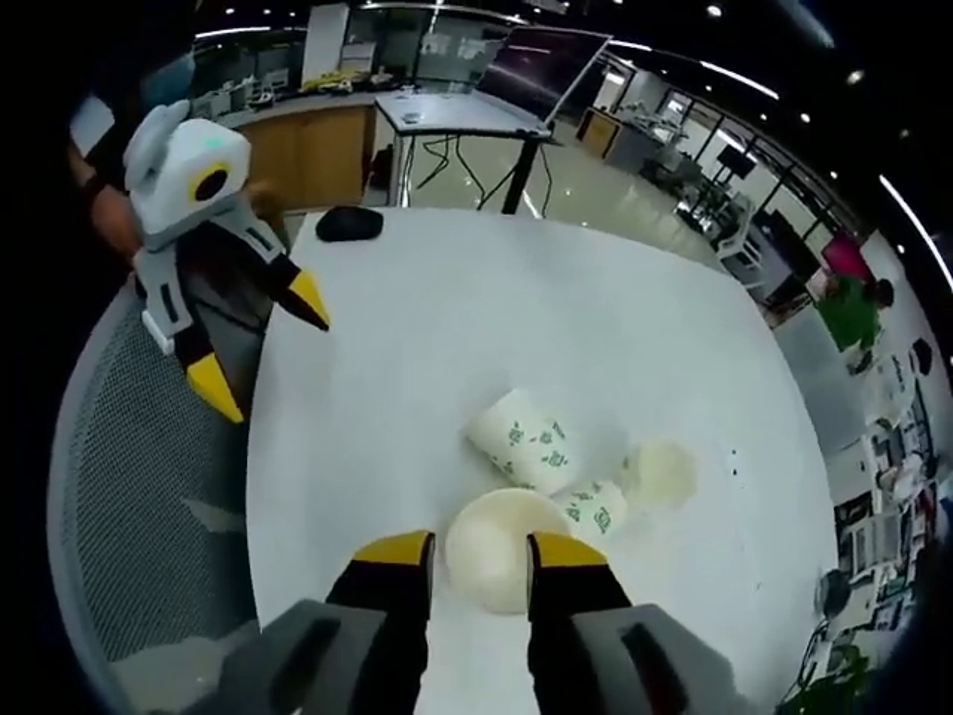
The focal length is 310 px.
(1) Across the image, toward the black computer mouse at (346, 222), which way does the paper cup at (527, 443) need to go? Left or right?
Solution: Left.
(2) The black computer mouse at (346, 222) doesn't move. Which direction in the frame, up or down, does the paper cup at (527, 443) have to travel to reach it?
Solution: Up.
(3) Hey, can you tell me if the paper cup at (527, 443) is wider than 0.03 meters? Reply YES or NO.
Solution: YES.
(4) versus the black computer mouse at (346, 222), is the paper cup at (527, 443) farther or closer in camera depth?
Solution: Closer.
